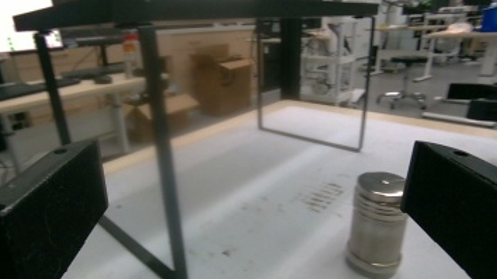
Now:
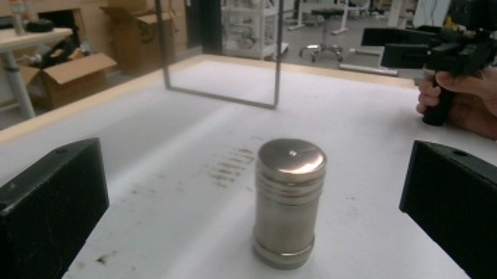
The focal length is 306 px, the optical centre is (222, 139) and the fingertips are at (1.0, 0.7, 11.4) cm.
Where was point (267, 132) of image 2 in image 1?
[353, 171]
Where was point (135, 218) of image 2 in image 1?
[247, 227]
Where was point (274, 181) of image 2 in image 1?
[370, 200]
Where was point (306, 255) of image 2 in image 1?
[394, 270]
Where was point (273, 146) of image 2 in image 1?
[368, 176]
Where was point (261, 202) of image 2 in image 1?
[357, 218]
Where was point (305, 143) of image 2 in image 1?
[395, 176]
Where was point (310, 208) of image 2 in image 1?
[400, 226]
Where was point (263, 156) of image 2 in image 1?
[360, 182]
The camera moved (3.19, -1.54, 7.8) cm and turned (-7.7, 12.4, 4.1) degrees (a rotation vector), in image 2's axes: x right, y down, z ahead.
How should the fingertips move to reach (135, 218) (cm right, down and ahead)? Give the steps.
Match in image 1: (247, 227)
Lens distortion: small
Corrected for the turn = (247, 227) rotated by (7.7, -12.4, -4.1) degrees = (185, 184)
Parallax in x = 185 - 135 = 50 px
Pixels from centre = 185 - 222 = -37 px
Depth = (focal length * move right - pixels from centre * move ahead) / parallax = (306 * 3.19 - (-37) * 7.8) / 50 = (976.14 - (-288.6)) / 50 = 1264.74 / 50 = 25.3 cm
Right of the camera = (x - centre x) * depth / focal length = (135 - 222) * 25.3 / 306 = -7.2 cm
Down from the camera = (y - centre y) * depth / focal length = (218 - 139) * 25.3 / 306 = 6.5 cm
From the fingertips = (right, down, depth) - fingertips = (-7.2, 6.5, 25.3) - (1.0, 0.7, 11.4) = (-8.2, 5.8, 13.9) cm
Would the fingertips close on that exact spot? no
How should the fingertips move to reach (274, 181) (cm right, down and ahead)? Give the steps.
Match in image 1: (370, 200)
Lens distortion: small
Corrected for the turn = (370, 200) rotated by (7.7, -12.4, -4.1) degrees = (296, 148)
Parallax in y = 148 - 181 = -33 px
Pixels from centre = 148 - 139 = 9 px
Depth = (focal length * move down - pixels from centre * move ahead) / parallax = (306 * (-1.54) - 9 * 7.8) / (-33) = (-471.24 - 70.2) / (-33) = -541.44 / (-33) = 16.4 cm
Right of the camera = (x - centre x) * depth / focal length = (274 - 222) * 16.4 / 306 = 2.8 cm
Down from the camera = (y - centre y) * depth / focal length = (181 - 139) * 16.4 / 306 = 2.3 cm
From the fingertips = (right, down, depth) - fingertips = (2.8, 2.3, 16.4) - (1.0, 0.7, 11.4) = (1.8, 1.6, 5.0) cm
Would the fingertips close on that exact spot? no
